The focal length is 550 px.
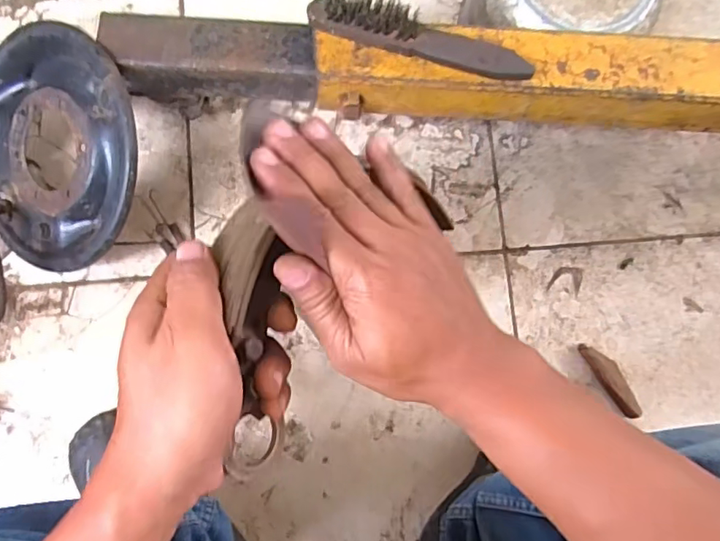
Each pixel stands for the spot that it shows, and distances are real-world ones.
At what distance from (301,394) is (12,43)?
1.716ft

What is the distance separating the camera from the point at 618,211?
2.432 feet

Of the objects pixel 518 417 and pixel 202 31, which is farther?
pixel 202 31

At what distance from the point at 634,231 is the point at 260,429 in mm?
541

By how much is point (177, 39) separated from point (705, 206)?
682 millimetres

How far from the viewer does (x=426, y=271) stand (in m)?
0.271

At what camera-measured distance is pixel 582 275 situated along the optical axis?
729 mm

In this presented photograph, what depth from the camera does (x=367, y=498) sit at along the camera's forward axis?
2.170 feet

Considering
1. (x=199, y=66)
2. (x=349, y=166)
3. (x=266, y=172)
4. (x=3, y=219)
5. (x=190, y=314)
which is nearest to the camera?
(x=190, y=314)

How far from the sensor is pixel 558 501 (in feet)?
0.855

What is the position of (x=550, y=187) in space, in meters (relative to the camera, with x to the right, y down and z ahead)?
(0.250, -0.108, 0.746)

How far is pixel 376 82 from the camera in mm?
581

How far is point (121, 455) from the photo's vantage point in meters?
0.222

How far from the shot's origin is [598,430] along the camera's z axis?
25.3 cm

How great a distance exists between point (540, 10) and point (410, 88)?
190 mm

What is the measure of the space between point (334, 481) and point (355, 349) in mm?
457

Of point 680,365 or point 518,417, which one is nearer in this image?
point 518,417

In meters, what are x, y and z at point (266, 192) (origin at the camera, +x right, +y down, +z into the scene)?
(-0.045, -0.036, 0.259)

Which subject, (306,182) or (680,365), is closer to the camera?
(306,182)

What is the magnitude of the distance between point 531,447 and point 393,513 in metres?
0.450

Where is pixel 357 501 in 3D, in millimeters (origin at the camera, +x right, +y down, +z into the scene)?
(-4, 282, 660)

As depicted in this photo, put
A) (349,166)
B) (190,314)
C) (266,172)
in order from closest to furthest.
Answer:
(190,314) → (266,172) → (349,166)

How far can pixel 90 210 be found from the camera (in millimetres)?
618
